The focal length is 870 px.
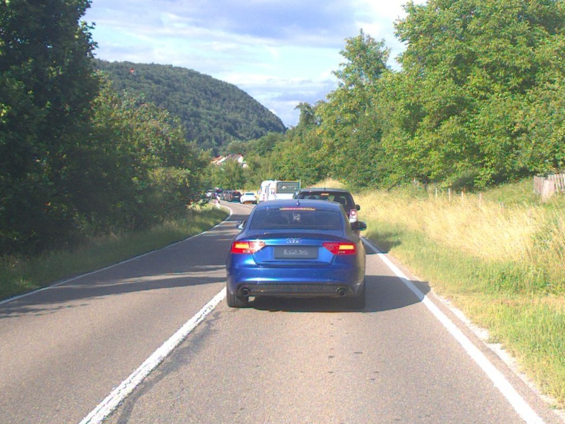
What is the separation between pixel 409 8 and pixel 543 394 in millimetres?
38832

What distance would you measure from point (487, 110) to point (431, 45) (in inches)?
171

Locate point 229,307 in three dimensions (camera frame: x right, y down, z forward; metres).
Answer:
(-0.69, 1.19, 11.48)

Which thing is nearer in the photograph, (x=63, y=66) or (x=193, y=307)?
(x=193, y=307)

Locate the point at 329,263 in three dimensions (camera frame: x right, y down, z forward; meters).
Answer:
(0.57, 0.60, 10.47)

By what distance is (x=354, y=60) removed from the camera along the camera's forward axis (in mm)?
75936

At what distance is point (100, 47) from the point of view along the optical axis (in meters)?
17.0

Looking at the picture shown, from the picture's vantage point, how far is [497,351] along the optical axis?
839cm

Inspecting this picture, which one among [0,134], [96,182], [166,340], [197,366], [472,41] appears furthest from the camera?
[472,41]

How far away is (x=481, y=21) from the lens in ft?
141

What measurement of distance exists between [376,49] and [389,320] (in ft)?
223

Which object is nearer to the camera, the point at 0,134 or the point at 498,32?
the point at 0,134

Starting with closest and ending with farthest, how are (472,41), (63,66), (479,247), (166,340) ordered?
(166,340), (63,66), (479,247), (472,41)

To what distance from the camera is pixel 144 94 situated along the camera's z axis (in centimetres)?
4368

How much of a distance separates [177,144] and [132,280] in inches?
1183

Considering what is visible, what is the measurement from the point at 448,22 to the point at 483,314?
33763mm

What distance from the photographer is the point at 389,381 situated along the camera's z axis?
23.3 feet

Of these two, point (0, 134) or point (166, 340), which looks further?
point (0, 134)

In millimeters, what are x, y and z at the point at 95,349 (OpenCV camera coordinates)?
(-1783, 1253, 8487)

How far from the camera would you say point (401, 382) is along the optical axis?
23.0 ft

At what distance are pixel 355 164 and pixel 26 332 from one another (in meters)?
63.9

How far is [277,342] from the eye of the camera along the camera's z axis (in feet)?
29.0

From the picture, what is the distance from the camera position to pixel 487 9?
41.8 metres
